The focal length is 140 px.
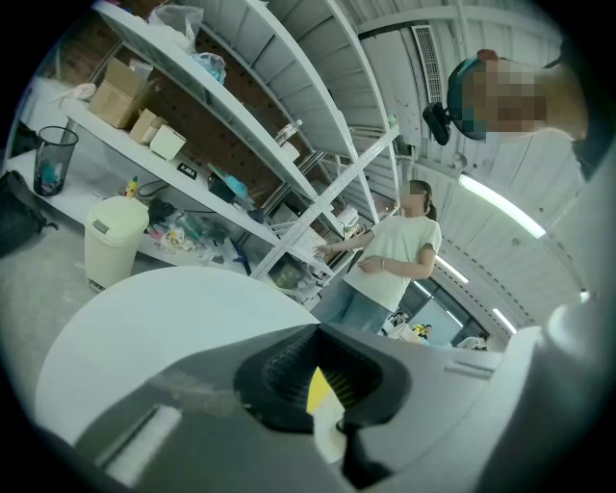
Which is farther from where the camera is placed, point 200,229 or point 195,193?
point 200,229

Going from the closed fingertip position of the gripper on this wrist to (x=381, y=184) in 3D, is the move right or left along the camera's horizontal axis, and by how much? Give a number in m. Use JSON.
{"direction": "right", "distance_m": 0.859}

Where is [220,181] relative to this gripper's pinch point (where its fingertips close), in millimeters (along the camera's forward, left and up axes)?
(555, 500, 425)

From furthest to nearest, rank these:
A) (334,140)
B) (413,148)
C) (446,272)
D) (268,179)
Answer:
(446,272) > (413,148) > (268,179) > (334,140)

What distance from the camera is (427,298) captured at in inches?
157.03

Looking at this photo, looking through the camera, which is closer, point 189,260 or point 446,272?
point 189,260

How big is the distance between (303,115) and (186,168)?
2.926 ft

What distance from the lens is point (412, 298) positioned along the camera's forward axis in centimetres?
420.3

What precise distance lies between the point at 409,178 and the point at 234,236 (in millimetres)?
2569

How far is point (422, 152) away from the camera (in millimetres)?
1659

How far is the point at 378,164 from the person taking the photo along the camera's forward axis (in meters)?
1.355

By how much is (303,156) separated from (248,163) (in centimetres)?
54.6

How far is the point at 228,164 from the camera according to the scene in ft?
3.376

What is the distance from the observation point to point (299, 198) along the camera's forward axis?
1568mm

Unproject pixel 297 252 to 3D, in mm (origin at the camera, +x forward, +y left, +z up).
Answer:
(1196, 119, -21)

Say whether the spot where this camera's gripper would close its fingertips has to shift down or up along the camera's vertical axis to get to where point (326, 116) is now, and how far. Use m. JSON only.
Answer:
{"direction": "up", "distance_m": 0.877}

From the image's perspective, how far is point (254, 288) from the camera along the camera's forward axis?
295 millimetres

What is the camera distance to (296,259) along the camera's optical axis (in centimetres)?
155.4

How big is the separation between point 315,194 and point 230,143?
0.849 meters

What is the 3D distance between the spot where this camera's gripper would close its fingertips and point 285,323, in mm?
211

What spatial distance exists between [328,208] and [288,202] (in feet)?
1.988

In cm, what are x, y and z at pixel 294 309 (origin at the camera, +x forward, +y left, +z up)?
(34.5, 4.5, -14.8)

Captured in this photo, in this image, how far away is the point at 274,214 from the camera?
149.5 centimetres

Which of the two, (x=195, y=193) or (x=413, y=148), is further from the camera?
(x=413, y=148)

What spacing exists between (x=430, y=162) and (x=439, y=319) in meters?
4.765

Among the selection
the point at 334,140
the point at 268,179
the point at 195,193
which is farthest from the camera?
the point at 268,179

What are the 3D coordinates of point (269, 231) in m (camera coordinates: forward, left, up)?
(1.011, 0.309, 0.134)
